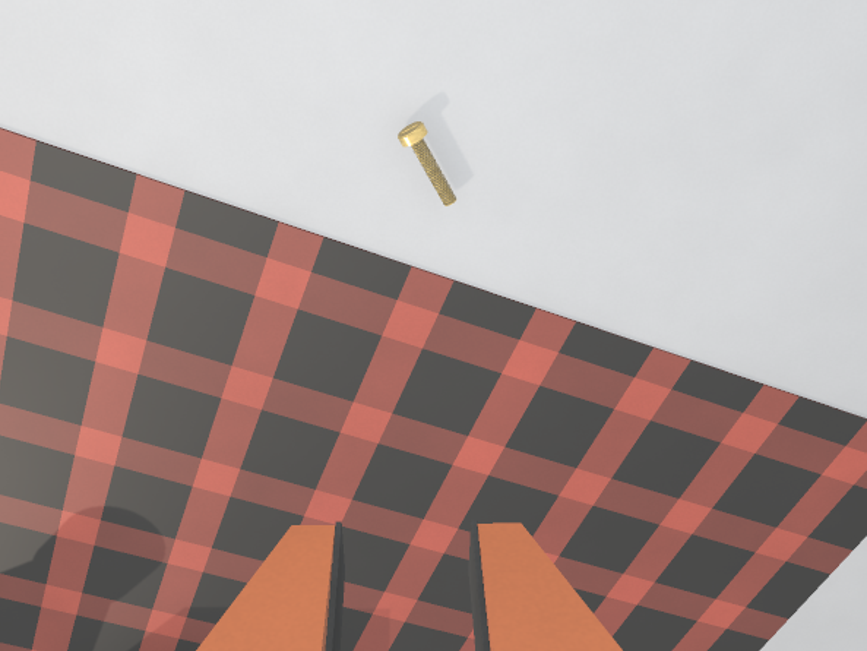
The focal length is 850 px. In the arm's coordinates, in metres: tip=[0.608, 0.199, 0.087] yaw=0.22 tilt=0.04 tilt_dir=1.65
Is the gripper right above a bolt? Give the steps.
Bolt: at (427, 160)
Where the gripper would land: (400, 217)
Gap right in the picture ≈ 0.007 m
Gap up in the picture ≈ 0.019 m
Picture right, in the arm's axes = (cos(yaw), sin(yaw)) = (cos(0.22), sin(0.22)) = (0.976, 0.218)
Picture up, in the arm's axes = (-sin(yaw), cos(yaw)) = (-0.218, 0.976)
Move = gap right × picture right + gap up × picture up = 0.007 × (0.976, 0.218) + 0.019 × (-0.218, 0.976) = (0.003, 0.020) m
New position = tip + move = (0.608, 0.199) + (0.003, 0.020) = (0.611, 0.219) m
Length of the move = √(0.003² + 0.020²) = 0.02022 m
Lined up (within 0.02 m)? 0.02022 ≥ 0.02, so no
